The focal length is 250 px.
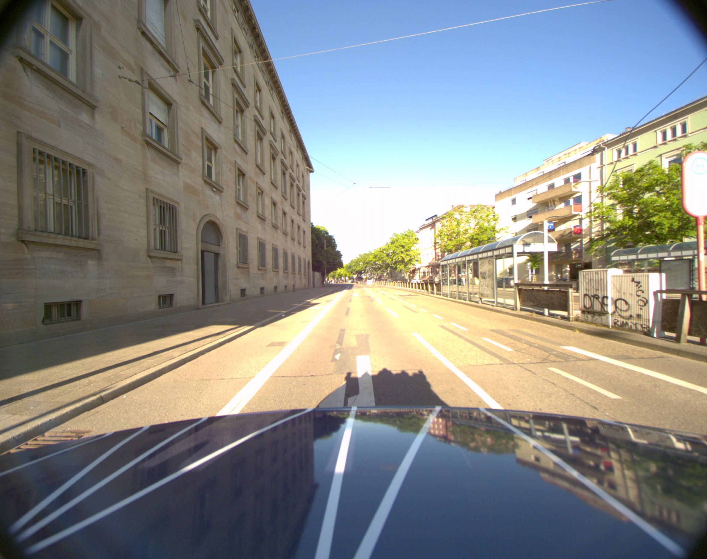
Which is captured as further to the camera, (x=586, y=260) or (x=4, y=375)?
(x=586, y=260)

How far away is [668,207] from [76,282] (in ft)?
110

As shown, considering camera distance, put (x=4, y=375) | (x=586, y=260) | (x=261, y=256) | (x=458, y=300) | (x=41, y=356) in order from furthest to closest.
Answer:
1. (x=586, y=260)
2. (x=261, y=256)
3. (x=458, y=300)
4. (x=41, y=356)
5. (x=4, y=375)

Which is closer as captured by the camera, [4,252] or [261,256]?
[4,252]

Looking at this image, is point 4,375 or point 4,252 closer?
point 4,375

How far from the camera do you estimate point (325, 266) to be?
5308 centimetres

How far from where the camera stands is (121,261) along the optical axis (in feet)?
25.9

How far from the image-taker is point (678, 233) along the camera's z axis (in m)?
21.0

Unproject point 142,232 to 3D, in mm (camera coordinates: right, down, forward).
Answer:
(-7448, -1746, 8711)

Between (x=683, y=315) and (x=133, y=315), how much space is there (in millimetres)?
14036

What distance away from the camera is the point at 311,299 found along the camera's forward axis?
65.1 ft

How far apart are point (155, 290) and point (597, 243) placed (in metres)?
34.1

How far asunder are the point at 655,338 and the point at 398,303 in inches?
444

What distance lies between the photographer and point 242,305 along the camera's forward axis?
580 inches

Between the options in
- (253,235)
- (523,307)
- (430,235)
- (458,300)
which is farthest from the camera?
(430,235)

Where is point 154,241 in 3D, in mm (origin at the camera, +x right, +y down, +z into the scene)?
(-7370, -1504, 9124)

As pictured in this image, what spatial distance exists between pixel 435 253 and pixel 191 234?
58612 mm

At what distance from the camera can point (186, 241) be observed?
10969 mm

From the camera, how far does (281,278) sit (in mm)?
24708

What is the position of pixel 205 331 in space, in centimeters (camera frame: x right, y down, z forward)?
(-480, 157, 798)

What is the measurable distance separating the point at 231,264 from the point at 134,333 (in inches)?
314

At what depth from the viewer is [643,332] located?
5340mm

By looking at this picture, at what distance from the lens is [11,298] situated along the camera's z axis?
5.37 metres
